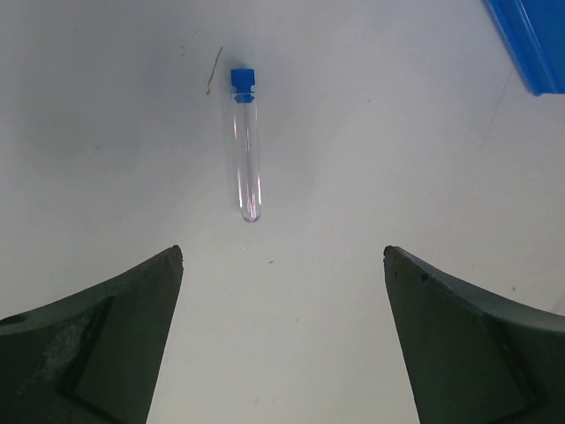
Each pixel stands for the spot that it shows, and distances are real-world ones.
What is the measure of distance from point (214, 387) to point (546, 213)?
32.4 centimetres

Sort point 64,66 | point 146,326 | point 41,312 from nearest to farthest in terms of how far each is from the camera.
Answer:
point 41,312
point 146,326
point 64,66

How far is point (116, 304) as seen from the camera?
9.2 cm

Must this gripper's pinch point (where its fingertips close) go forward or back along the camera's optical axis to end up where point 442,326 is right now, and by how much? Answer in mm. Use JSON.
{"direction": "back", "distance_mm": 55}

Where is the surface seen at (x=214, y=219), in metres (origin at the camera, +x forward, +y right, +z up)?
(0.210, -0.043, -0.003)

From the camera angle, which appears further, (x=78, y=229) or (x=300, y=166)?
(x=300, y=166)

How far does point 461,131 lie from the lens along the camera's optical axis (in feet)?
0.81

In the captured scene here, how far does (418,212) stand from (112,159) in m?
0.21

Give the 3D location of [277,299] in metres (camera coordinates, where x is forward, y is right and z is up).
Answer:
(0.247, -0.006, -0.061)

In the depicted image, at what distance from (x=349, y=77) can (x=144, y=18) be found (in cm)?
11.5

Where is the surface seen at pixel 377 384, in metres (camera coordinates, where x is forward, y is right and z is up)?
(0.317, 0.085, -0.157)

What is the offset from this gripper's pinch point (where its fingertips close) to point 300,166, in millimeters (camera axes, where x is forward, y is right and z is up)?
(67, 11, 48)

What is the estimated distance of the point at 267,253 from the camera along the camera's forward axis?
0.757ft

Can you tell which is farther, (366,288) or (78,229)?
(366,288)

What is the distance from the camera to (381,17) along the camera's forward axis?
0.20m

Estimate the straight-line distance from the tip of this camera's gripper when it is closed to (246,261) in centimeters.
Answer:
8.3

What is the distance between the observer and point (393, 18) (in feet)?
0.67

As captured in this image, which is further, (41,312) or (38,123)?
(38,123)

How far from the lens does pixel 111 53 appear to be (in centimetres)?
16.4

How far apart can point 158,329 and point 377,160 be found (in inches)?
6.82

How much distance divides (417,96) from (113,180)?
19.4 centimetres

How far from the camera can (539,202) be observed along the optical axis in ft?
0.99

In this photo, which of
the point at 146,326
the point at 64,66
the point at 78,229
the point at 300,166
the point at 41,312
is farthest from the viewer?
the point at 300,166

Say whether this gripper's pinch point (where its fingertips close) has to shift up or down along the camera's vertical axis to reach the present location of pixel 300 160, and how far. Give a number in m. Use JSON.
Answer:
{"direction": "up", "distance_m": 0.052}

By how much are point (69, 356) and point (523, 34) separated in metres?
0.29

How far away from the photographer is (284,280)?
0.24 meters

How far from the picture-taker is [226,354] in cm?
24.9
